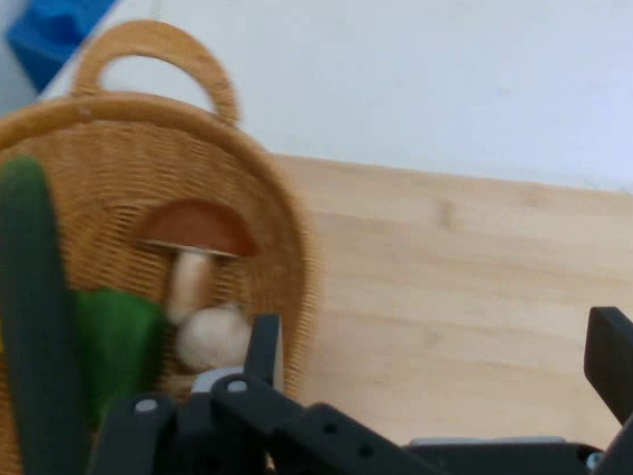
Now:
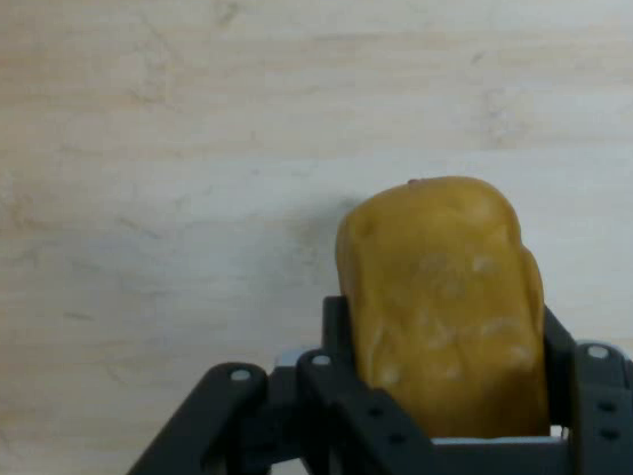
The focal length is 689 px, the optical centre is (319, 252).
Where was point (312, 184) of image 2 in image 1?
hidden
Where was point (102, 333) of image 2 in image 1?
out of view
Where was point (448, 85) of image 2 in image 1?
[568, 425]
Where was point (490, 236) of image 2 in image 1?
out of view
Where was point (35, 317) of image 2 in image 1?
out of view
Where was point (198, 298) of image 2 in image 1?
out of view
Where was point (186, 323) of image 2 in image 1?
out of view
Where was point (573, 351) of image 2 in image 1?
on the gripper
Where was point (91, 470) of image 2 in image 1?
out of view
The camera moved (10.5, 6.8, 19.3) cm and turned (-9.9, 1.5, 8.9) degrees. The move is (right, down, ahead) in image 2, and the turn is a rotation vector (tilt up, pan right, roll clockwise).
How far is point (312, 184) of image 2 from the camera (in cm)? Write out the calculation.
In image 1: hidden, so can't triangulate
Depth ≈ 24.5 cm
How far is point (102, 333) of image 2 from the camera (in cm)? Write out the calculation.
In image 1: out of view, so can't triangulate
Depth ≈ 23.6 cm
